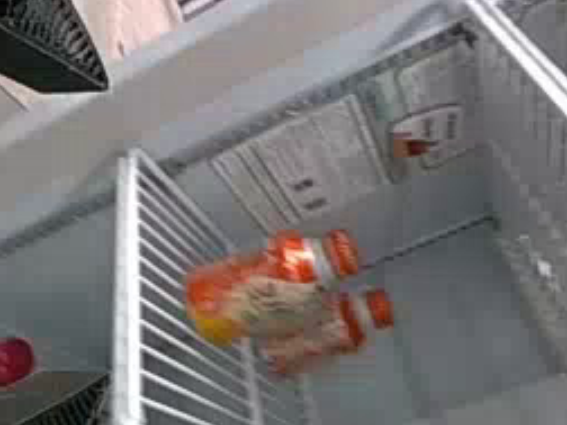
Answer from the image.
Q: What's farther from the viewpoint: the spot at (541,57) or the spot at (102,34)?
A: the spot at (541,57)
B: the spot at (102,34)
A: B
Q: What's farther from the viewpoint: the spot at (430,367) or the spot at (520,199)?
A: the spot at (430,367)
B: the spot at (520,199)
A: A
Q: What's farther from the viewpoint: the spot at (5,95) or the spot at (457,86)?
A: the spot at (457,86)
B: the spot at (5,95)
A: B
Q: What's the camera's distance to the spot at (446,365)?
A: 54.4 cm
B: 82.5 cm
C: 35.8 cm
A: A
